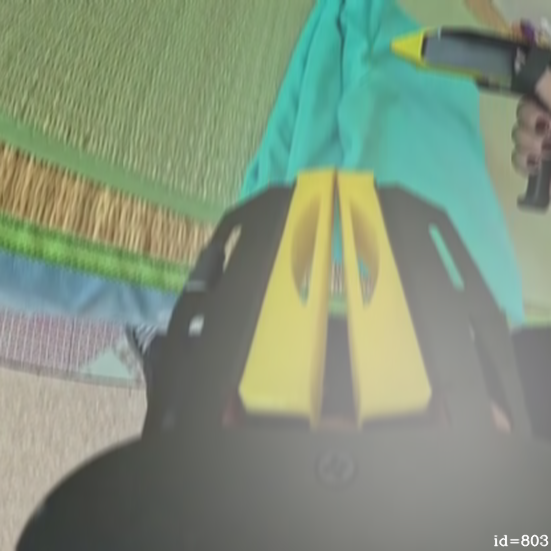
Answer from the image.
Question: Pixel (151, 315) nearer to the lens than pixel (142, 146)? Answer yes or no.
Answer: no

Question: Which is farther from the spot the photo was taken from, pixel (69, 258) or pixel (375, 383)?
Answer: pixel (69, 258)

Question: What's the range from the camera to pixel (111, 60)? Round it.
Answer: about 20 centimetres

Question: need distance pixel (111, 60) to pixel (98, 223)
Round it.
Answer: about 11 centimetres

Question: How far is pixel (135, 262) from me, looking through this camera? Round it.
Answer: about 21 centimetres

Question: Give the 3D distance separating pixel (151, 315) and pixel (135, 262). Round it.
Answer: about 6 centimetres

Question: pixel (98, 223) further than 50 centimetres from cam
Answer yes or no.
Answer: no

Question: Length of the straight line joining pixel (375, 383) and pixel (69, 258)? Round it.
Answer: about 17 centimetres

